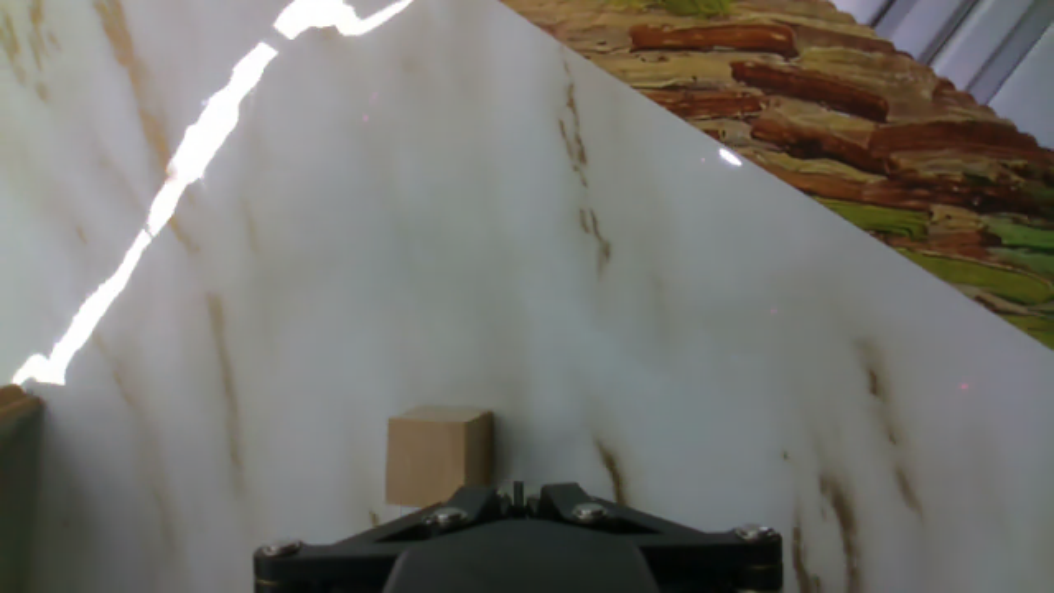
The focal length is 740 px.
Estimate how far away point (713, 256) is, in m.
0.272
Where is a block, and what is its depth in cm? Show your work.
Pixel: (438, 457)
Endpoints: (387, 457), (494, 457)
Span in pixels = 494 - 387 = 107 px
Physical span ≈ 4.1 cm
Distance = focal length · physical span / span in pixels = 740 · 4.1 / 107 = 28.4 cm
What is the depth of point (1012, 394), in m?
0.247
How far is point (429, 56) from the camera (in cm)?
30.1
